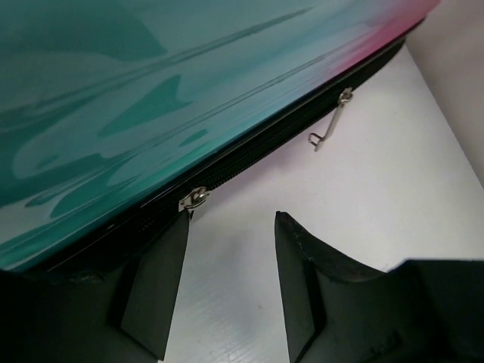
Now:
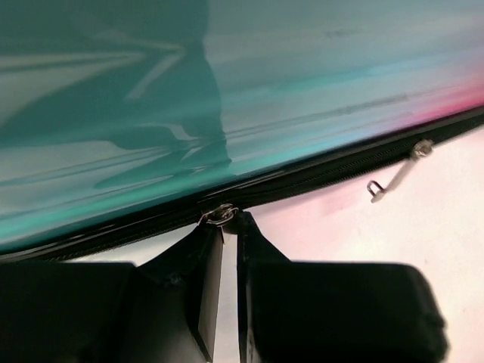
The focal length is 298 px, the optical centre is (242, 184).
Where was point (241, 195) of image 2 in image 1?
moved
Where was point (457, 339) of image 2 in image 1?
out of view
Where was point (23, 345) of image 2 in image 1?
on the gripper
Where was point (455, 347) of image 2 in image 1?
out of view
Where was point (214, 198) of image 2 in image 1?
moved
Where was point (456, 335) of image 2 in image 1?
out of view
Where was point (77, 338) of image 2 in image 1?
on the gripper
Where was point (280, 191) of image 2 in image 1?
moved
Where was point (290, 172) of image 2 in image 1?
moved
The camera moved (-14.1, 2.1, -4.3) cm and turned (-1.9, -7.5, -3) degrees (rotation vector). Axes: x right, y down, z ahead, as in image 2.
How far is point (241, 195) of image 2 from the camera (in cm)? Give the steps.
In image 1: it moved, so can't triangulate
Depth: about 13.2 cm
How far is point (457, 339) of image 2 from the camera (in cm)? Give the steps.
In image 1: out of view, so can't triangulate
Depth: about 28.4 cm
